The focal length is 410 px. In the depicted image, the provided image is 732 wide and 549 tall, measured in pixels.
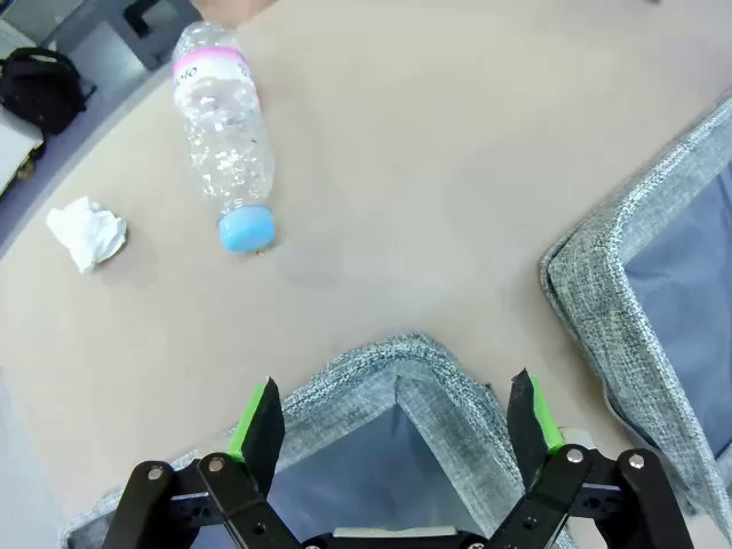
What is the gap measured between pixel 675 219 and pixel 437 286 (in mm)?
162

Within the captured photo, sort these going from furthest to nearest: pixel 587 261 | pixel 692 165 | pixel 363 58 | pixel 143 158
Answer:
pixel 143 158 → pixel 363 58 → pixel 692 165 → pixel 587 261

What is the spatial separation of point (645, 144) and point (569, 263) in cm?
12.6

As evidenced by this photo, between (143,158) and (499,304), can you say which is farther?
(143,158)

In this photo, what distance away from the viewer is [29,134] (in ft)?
4.614

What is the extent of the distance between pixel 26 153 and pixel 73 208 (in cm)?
198.8

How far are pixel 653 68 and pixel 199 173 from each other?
33.0 cm

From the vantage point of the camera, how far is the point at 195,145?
230 mm

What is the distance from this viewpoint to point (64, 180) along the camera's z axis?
30.5 centimetres

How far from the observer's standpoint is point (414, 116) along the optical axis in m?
0.253

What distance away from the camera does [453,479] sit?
21.9 centimetres

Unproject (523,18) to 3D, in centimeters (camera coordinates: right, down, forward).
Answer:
(11.5, -19.3, 24.8)

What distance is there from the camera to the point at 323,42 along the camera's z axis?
27.2 cm

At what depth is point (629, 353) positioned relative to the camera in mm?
149

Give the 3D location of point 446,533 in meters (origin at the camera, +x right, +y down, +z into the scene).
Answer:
(0.016, 0.052, 0.074)

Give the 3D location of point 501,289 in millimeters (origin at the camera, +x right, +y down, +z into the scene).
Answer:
(78, 6, 233)

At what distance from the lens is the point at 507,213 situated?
0.777 ft

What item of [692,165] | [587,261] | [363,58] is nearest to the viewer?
[587,261]

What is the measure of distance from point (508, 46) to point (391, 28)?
0.279ft

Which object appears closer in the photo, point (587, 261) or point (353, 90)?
point (587, 261)

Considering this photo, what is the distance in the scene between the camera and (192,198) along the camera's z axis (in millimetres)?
275

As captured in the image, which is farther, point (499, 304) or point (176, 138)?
point (176, 138)
